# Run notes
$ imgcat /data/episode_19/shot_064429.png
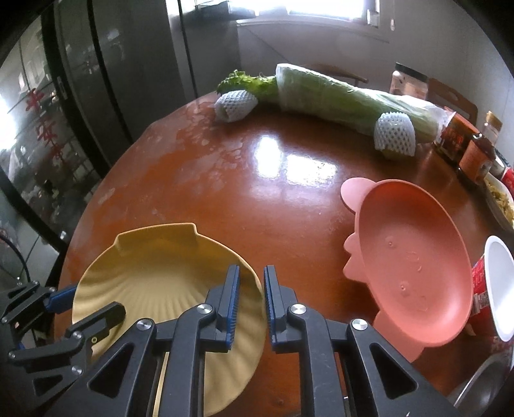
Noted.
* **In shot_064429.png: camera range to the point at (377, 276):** 0.134m.
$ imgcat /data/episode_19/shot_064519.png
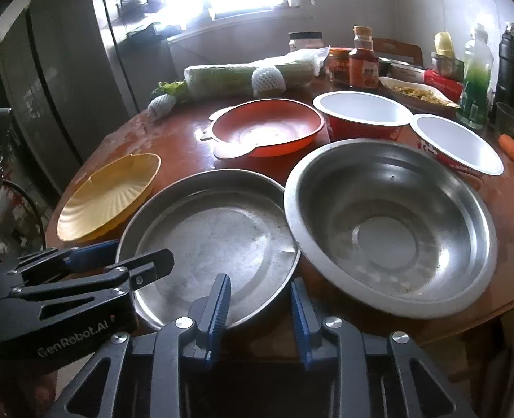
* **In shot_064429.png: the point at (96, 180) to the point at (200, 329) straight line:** 1.832m.
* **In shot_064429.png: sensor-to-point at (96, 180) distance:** 1.281m.
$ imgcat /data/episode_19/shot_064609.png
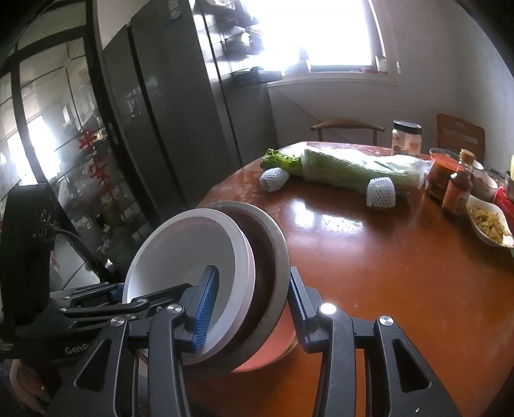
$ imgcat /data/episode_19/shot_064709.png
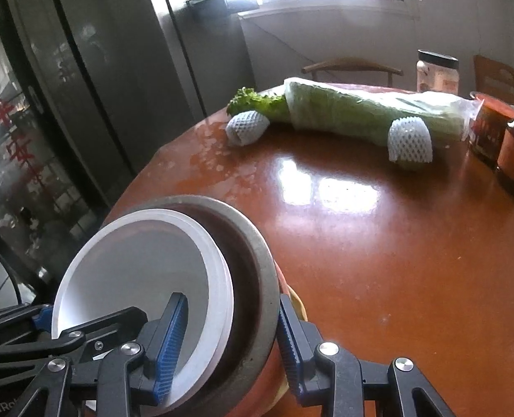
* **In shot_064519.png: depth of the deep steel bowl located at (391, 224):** 0.150m.
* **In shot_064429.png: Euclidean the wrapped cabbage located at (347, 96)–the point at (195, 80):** 0.717m.
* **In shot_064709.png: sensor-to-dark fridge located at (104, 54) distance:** 0.740m.
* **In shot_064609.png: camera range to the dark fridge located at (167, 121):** 0.936m.
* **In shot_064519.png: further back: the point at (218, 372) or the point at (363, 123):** The point at (363, 123).
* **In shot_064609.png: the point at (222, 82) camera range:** 0.772m.
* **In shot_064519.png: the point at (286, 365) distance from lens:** 0.100m.
